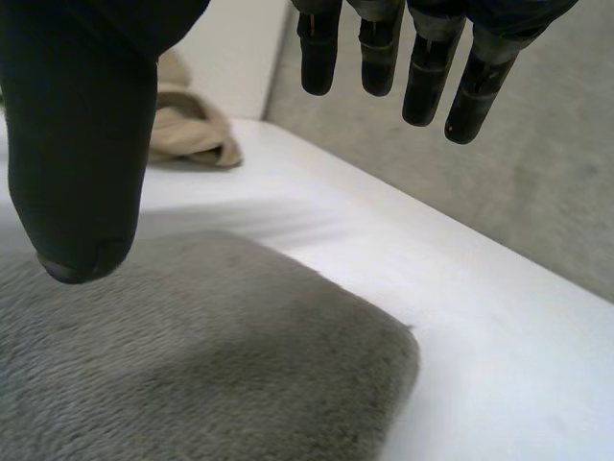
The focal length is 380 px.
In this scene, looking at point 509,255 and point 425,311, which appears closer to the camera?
point 425,311

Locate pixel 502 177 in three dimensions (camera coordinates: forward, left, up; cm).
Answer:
(59.6, -31.5, 8.0)

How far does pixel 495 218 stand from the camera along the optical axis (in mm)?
611

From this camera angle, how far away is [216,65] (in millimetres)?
783

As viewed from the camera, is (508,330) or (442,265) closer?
(508,330)

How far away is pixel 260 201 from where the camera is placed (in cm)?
47.2

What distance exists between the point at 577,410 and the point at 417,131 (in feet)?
1.652

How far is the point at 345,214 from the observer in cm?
51.8

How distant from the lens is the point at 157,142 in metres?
0.441

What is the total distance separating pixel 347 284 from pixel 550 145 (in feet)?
1.343

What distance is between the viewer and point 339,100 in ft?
2.595

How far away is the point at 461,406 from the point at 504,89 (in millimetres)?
505

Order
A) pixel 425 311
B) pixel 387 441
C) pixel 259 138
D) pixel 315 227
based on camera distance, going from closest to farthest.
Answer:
1. pixel 387 441
2. pixel 425 311
3. pixel 315 227
4. pixel 259 138

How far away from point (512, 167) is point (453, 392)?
43.8 cm

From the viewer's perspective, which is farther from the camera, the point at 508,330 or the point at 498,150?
the point at 498,150

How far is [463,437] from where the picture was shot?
0.234 meters

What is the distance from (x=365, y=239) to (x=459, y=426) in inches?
9.82

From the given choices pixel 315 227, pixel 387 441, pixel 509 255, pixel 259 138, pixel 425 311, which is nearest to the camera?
pixel 387 441

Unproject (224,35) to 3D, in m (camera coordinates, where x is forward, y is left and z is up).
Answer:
(0.761, 0.159, 0.389)

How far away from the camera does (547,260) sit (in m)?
0.568

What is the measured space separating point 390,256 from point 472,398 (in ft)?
0.629

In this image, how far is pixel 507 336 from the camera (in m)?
0.355

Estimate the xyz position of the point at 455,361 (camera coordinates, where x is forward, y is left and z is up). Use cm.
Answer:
(29.9, -12.0, -10.7)
